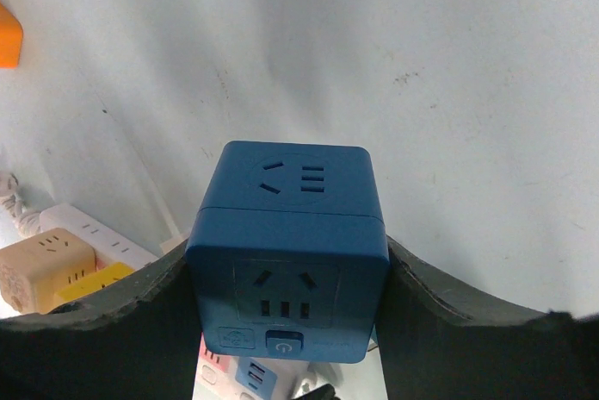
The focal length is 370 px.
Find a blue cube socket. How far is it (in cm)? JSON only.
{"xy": [287, 249], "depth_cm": 10.4}
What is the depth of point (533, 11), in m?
0.167
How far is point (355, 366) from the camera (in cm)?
27.7
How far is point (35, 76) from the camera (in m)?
0.356
